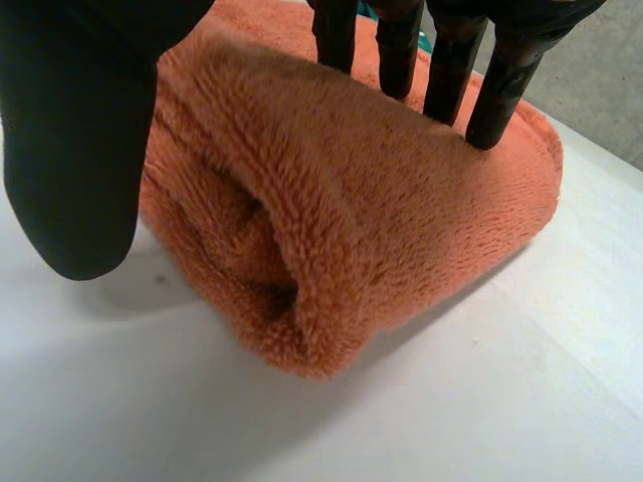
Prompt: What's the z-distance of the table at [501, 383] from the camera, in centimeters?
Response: 13.5cm.

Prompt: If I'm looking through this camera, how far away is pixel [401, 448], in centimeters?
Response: 10.5cm.

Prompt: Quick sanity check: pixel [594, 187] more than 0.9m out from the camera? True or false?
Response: False.

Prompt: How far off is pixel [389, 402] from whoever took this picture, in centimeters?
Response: 11.4cm.

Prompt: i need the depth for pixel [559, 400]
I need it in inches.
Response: 5.5in.

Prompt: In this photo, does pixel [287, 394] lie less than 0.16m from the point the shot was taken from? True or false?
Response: True.

